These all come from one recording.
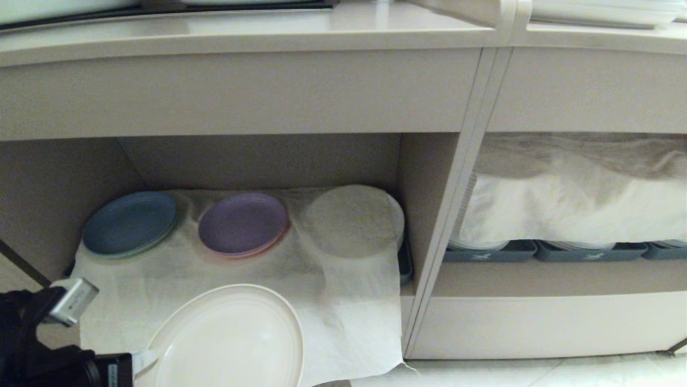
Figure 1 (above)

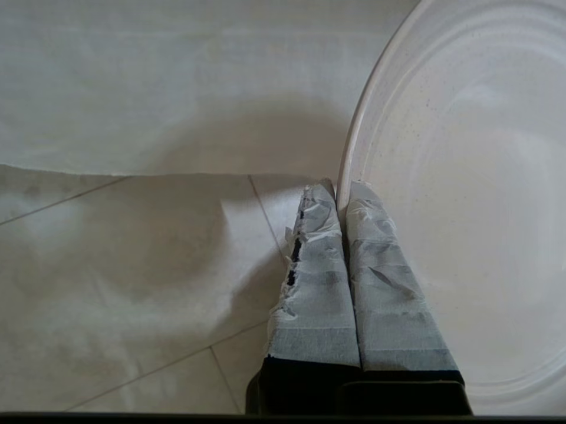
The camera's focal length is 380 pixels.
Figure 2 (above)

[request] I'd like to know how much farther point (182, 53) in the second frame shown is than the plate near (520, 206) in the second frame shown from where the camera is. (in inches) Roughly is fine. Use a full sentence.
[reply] With the plate near (520, 206) in the second frame shown set to zero depth, point (182, 53) in the second frame shown sits at 5 in.
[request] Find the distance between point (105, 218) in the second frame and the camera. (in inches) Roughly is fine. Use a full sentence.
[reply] The distance from the camera to point (105, 218) in the second frame is 26 in.
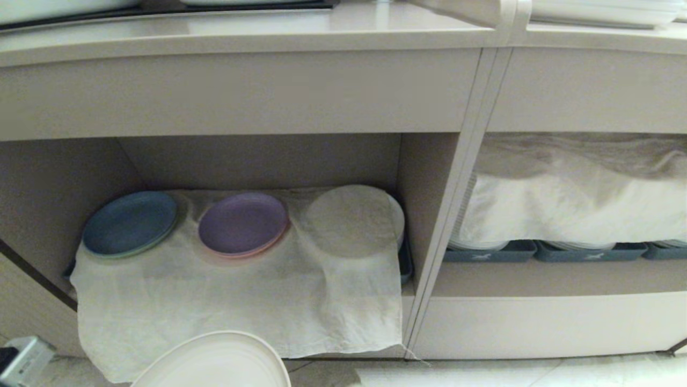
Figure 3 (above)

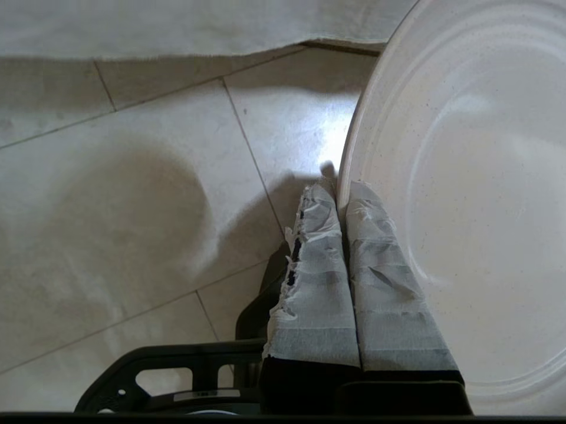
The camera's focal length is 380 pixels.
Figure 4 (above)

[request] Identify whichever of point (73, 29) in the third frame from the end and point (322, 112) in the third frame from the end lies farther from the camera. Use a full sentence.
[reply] Between point (73, 29) in the third frame from the end and point (322, 112) in the third frame from the end, the more distant from the lens is point (322, 112) in the third frame from the end.
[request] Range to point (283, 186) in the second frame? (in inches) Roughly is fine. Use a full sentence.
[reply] In camera coordinates, point (283, 186) in the second frame has a depth of 28 in.
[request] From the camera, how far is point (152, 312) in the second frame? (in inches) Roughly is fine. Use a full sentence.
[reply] Point (152, 312) in the second frame lies at roughly 27 in from the camera.
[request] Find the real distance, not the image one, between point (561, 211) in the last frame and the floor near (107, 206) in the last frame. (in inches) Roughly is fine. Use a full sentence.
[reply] As the crow flies, point (561, 211) in the last frame to the floor near (107, 206) in the last frame is 25 in.
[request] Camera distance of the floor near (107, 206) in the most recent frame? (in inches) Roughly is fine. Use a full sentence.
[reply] Looking through the camera, the floor near (107, 206) in the most recent frame is about 26 in away.
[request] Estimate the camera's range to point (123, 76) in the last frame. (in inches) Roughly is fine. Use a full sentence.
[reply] The photo places point (123, 76) in the last frame at a depth of 25 in.
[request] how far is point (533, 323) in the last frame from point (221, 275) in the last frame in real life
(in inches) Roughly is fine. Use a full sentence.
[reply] The distance of point (221, 275) in the last frame from point (533, 323) in the last frame is about 22 in.
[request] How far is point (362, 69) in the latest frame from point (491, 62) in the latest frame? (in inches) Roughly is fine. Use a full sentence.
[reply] Taking depth into account, point (362, 69) in the latest frame and point (491, 62) in the latest frame are 24 in apart.
